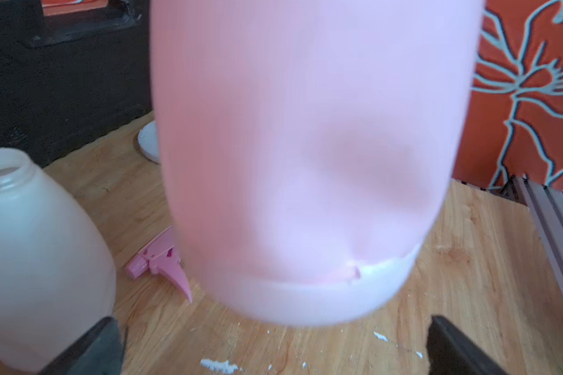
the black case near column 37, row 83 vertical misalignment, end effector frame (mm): 17 up
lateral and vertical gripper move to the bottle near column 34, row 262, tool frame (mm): 138 left, 37 down
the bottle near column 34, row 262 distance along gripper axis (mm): 65
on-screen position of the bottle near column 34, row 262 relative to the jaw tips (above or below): above
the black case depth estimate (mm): 304
